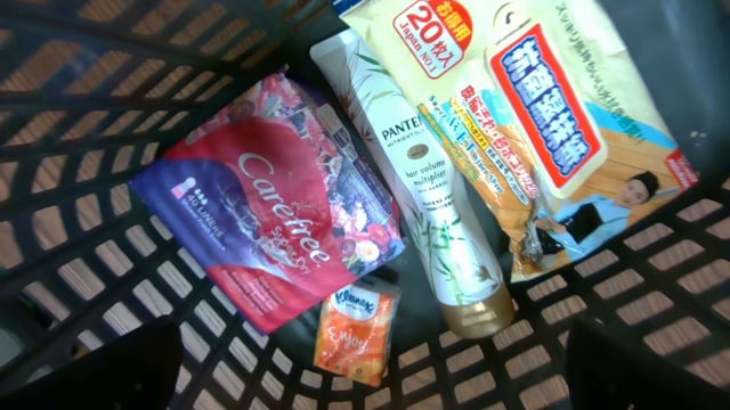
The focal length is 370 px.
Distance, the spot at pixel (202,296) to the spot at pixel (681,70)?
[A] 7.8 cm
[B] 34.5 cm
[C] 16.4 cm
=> B
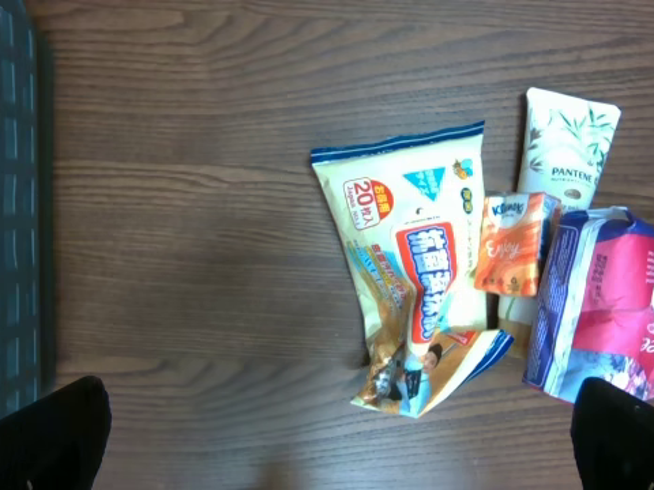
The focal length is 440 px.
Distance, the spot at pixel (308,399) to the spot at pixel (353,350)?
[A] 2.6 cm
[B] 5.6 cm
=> B
